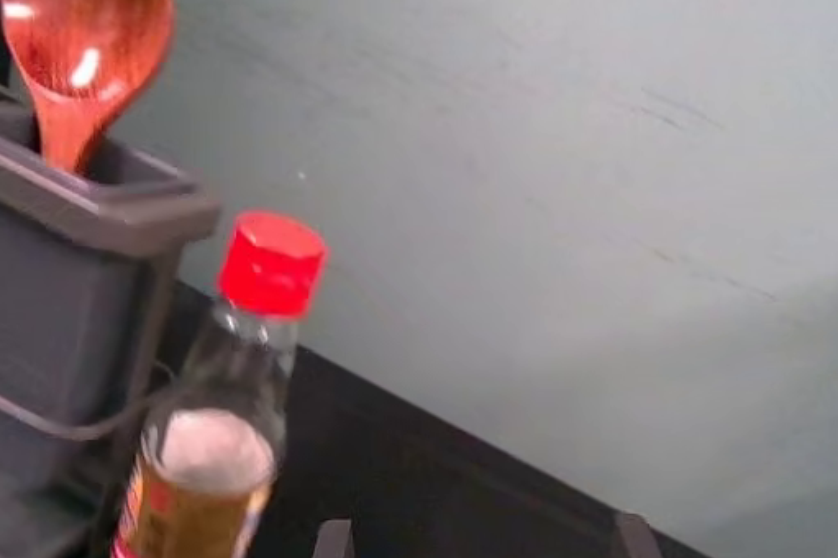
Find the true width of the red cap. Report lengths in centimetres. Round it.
Side to side, the width of the red cap is about 3 cm.
